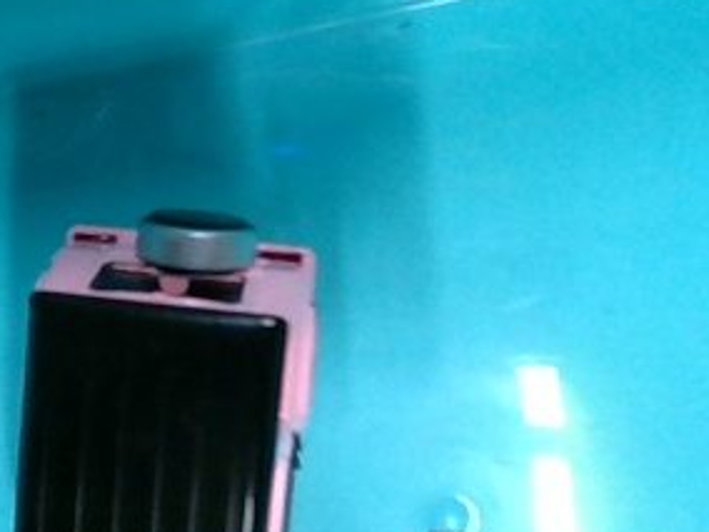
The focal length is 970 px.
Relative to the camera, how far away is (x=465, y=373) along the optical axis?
21.0 centimetres

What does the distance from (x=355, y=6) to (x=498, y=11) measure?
0.029m

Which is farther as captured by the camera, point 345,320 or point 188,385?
point 345,320

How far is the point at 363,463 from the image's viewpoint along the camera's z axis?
212 millimetres

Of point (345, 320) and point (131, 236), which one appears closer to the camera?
point (131, 236)

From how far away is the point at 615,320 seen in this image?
8.24 inches

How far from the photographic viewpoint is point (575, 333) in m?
0.210

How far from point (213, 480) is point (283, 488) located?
0.011m

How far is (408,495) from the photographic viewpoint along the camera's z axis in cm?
21.4

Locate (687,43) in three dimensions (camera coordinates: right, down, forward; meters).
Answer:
(0.066, -0.045, 0.200)

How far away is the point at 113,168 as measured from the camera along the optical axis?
19.8cm

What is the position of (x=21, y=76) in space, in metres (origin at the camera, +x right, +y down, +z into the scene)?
(-0.068, -0.039, 0.190)

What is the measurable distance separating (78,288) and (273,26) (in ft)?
0.242

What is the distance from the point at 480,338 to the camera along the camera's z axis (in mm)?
209

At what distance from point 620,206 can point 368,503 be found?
0.082 meters

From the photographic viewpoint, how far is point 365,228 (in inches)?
8.00
